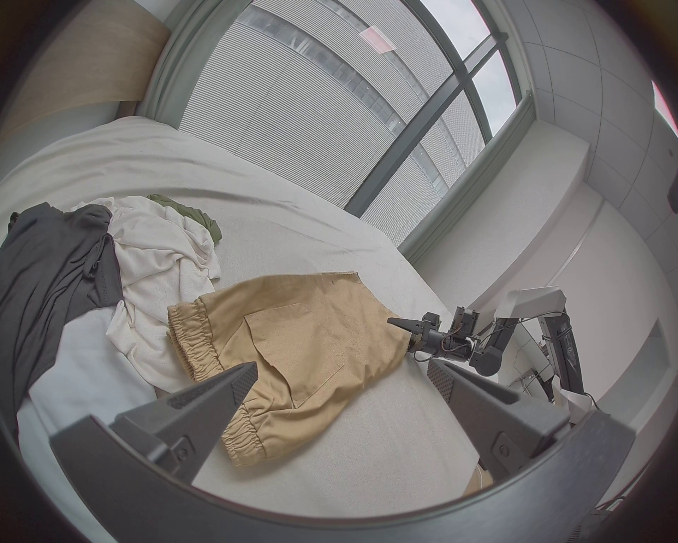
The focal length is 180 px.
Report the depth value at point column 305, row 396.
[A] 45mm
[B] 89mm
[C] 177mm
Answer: [C]
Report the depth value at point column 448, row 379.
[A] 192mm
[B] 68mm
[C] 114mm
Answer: [B]
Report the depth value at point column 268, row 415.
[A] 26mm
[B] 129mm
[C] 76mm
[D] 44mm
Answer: [B]
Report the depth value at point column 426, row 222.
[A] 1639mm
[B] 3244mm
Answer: [A]
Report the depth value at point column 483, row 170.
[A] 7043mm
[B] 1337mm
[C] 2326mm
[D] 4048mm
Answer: [B]
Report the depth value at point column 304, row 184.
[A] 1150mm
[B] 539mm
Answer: [A]
